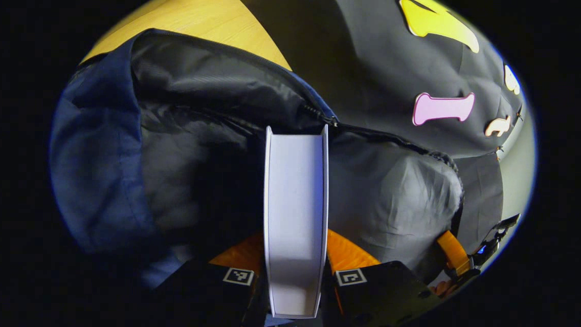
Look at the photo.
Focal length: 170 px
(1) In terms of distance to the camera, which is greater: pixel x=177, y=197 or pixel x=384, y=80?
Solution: pixel x=384, y=80
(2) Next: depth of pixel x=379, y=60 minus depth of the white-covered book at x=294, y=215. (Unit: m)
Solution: 0.159 m
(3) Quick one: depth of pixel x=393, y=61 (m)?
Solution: 0.240 m
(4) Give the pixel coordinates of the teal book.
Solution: not visible
